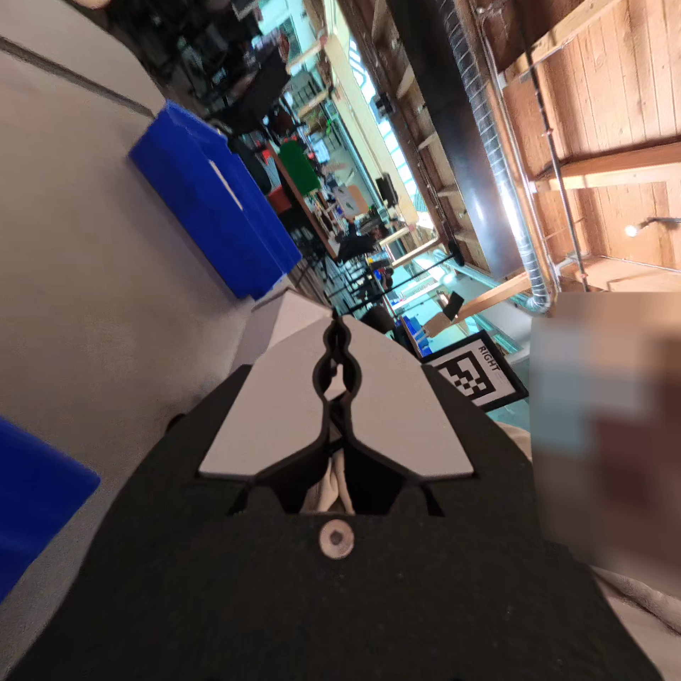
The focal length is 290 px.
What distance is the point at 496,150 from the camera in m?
3.221

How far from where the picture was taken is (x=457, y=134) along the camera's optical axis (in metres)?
3.570

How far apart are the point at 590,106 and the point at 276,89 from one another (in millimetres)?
2990

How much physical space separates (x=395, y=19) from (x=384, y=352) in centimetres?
488.7

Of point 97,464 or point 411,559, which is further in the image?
point 97,464

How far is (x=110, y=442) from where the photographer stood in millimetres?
224

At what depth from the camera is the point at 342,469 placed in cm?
55.4

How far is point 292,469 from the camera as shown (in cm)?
6.6

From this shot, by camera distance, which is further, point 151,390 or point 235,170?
point 235,170

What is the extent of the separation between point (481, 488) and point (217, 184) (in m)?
0.508

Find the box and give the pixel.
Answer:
(294, 320)

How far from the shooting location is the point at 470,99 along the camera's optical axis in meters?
3.111

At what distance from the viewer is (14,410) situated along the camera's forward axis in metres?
0.184

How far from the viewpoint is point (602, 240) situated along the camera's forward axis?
134.20 inches

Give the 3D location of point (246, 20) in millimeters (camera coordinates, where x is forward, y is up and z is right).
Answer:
(2664, 2988, -875)

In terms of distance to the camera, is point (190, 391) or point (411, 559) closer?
point (411, 559)

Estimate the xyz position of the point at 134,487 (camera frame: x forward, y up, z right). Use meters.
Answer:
(0.060, -0.031, -0.043)

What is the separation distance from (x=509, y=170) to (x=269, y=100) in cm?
273.3
